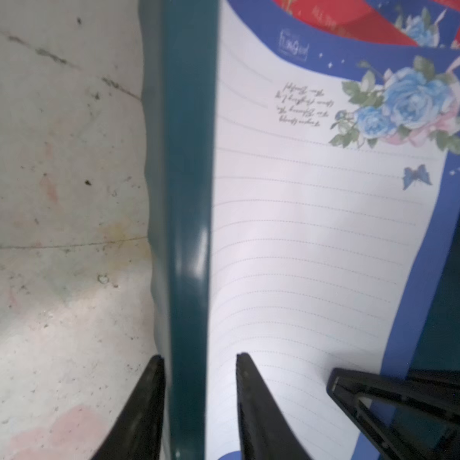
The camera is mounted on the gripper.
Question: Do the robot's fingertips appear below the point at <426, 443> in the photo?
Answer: No.

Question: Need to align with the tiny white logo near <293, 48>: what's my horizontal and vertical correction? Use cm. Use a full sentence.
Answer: Lining the jaws up with the tiny white logo near <293, 48> requires a translation of 3.7 cm to the right and 10.0 cm up.

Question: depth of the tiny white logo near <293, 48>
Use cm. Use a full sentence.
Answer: Looking through the camera, the tiny white logo near <293, 48> is about 10.2 cm away.

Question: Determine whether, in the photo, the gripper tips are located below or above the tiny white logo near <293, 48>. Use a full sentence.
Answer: In the photo, the gripper tips are below the tiny white logo near <293, 48>.

